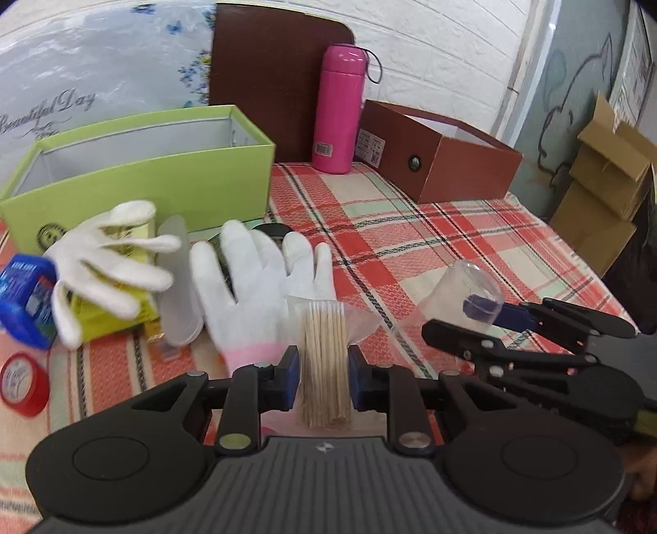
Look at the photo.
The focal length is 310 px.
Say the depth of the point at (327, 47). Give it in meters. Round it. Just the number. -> 0.35
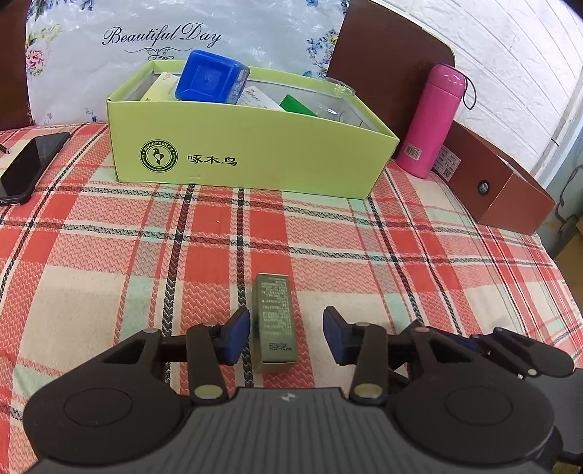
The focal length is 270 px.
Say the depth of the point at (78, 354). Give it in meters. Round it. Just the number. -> 0.12
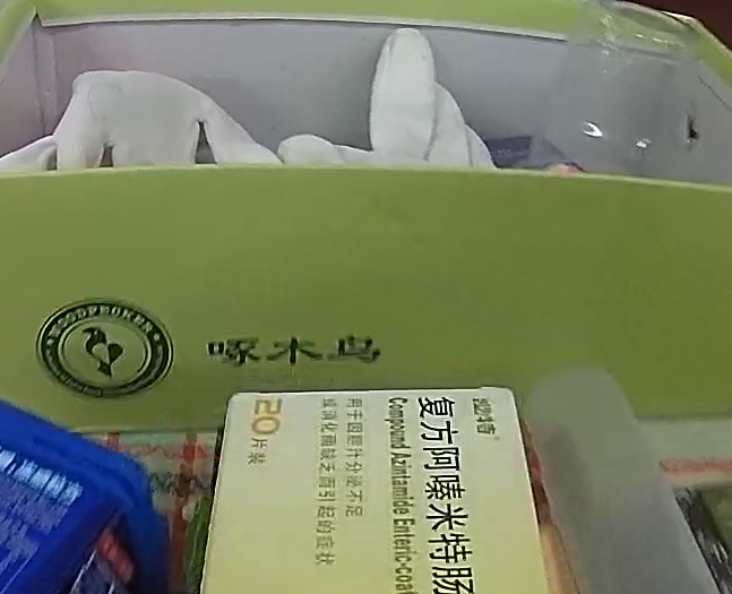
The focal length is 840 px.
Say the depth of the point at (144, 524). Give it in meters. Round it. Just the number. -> 0.16
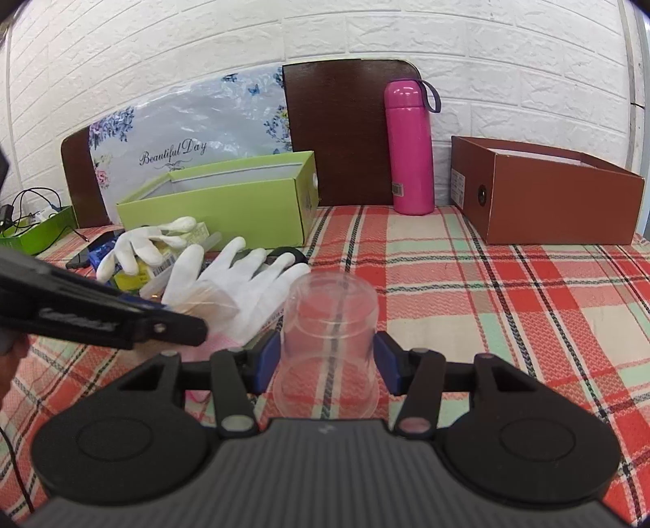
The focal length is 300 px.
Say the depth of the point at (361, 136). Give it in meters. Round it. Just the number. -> 0.44
